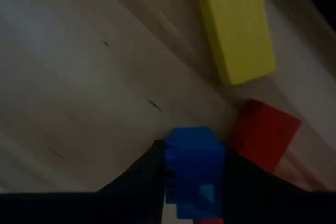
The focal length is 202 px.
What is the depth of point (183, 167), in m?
0.08
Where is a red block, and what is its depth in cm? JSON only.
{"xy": [267, 132], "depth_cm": 10.1}
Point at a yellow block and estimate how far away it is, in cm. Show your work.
Position in the image: (237, 37)
Endpoints: (210, 44), (268, 32)
Size in pixels = √((268 − 210)² + (44 − 32)²) = 59 px
Real size ≈ 2.6 cm
Distance = focal length × real size / size in pixels = 202 × 2.6 / 59 = 8.9 cm
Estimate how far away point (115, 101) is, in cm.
10.4
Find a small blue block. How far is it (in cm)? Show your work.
Position in the image: (194, 156)
Endpoints: (168, 173), (222, 173)
Size in pixels = 222 − 168 = 54 px
Real size ≈ 2.1 cm
Distance = focal length × real size / size in pixels = 202 × 2.1 / 54 = 7.9 cm
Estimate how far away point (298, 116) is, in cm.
11.7
